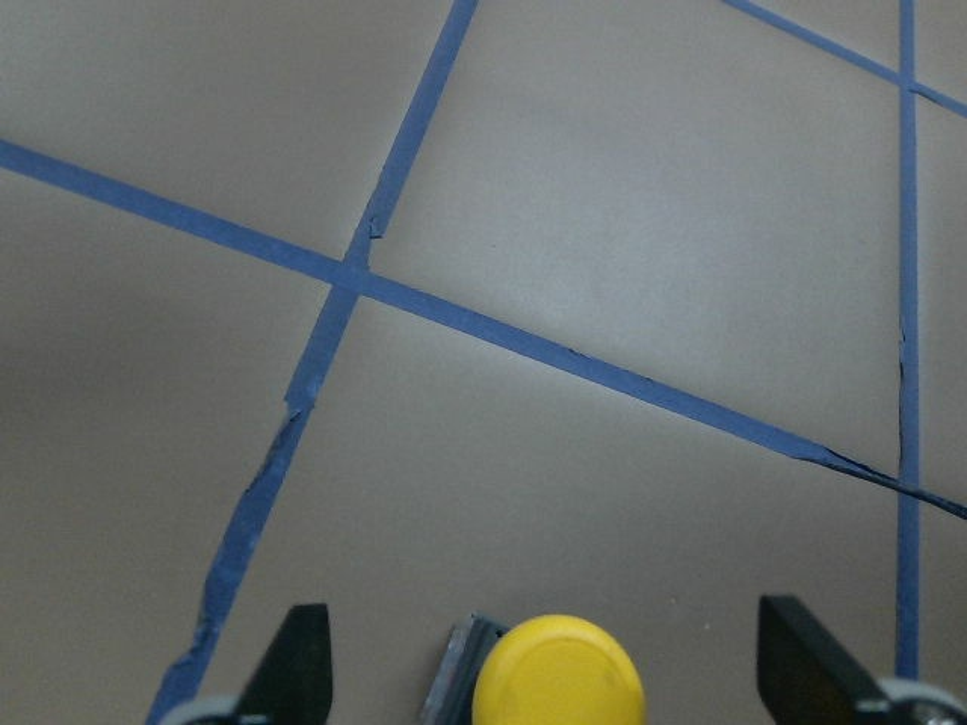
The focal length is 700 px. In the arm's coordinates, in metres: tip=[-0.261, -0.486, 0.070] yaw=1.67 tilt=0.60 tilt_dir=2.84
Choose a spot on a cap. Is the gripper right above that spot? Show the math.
Cap: at (546, 668)
Spot straight below the gripper: (538, 615)
Offset right in the picture ≈ -0.001 m
Offset up in the picture ≈ -0.012 m
Picture right, in the arm's axes = (cos(yaw), sin(yaw)) = (cos(1.67), sin(1.67)) = (-0.099, 0.995)
Picture up, in the arm's axes = (-sin(yaw), cos(yaw)) = (-0.995, -0.099)
Move = offset right * picture right + offset up * picture up = -0.001 * (-0.099, 0.995) + (-0.012) * (-0.995, -0.099) = (0.012, 0.000) m
Goal = tip + move = (-0.261, -0.486) + (0.012, 0.000) = (-0.249, -0.486) m
Length of the move = sqrt(0.012^2 + 0.000^2) = 0.012 m
Lined up (within 0.02 m)? 0.012 < 0.02, so yes
